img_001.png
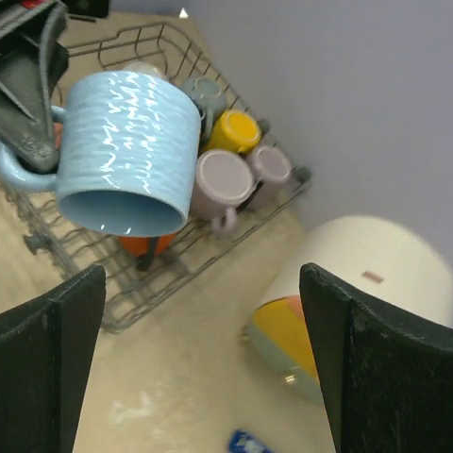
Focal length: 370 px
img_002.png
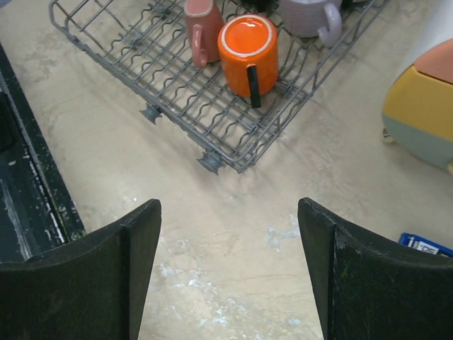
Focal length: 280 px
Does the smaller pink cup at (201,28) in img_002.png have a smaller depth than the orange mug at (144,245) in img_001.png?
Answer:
yes
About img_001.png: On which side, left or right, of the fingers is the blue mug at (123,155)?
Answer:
left
